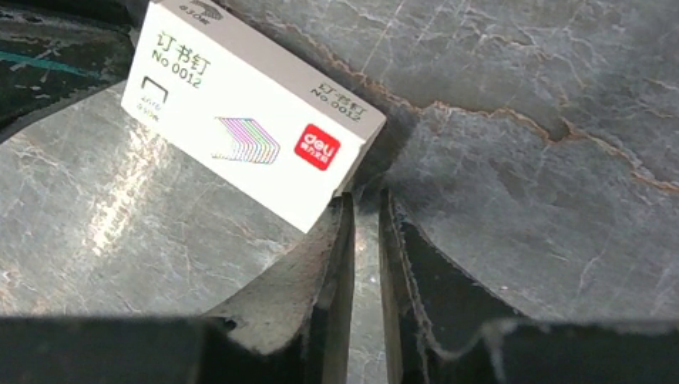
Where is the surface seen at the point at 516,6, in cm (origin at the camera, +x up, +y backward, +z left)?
(3.7, -11.8, -3.5)

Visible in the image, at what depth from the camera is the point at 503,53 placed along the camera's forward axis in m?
0.124

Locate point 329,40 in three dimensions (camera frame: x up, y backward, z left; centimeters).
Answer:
(3.4, -13.7, 0.2)

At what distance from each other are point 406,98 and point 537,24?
0.108ft

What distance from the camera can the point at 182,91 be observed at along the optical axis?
13.8cm

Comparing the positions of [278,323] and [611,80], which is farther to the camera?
[611,80]

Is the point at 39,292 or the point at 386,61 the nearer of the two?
the point at 386,61

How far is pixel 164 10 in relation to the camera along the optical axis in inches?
5.13

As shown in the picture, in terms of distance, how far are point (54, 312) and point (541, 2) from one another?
0.197 meters

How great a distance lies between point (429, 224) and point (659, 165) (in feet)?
0.177

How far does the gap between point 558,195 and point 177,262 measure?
0.375 ft

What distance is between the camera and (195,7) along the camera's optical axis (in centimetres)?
13.6

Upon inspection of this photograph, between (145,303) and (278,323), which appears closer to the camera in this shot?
(278,323)

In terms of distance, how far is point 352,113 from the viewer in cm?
13.3

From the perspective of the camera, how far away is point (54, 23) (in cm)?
12.8

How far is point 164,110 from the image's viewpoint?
0.465 ft

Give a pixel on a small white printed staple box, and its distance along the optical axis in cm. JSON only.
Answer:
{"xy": [248, 108], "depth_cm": 13.4}

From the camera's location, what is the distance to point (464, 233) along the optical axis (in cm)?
14.9
